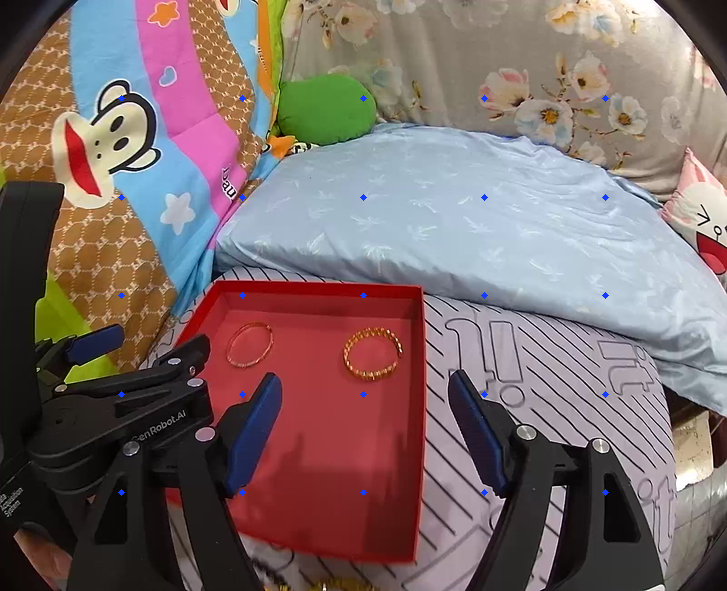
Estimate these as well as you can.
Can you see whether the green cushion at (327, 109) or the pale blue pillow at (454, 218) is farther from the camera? That's the green cushion.
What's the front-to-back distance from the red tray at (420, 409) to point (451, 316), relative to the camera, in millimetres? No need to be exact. 112 mm behind.
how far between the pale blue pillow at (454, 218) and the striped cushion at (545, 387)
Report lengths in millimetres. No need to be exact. ~276 mm
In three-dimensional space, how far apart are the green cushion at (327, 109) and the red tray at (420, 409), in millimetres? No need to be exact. Estimated: 885 mm.
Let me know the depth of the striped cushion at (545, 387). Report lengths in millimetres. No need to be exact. About 234 mm from the camera.
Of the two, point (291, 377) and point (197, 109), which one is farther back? It's point (197, 109).
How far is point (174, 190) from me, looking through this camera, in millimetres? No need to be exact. 316 mm.
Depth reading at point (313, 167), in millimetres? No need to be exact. It's roughly 596 mm from the lens.
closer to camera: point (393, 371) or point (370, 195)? Going with point (393, 371).
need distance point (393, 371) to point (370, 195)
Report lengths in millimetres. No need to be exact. Close to 324 mm.
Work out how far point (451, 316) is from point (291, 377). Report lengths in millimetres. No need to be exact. I get 186 mm.
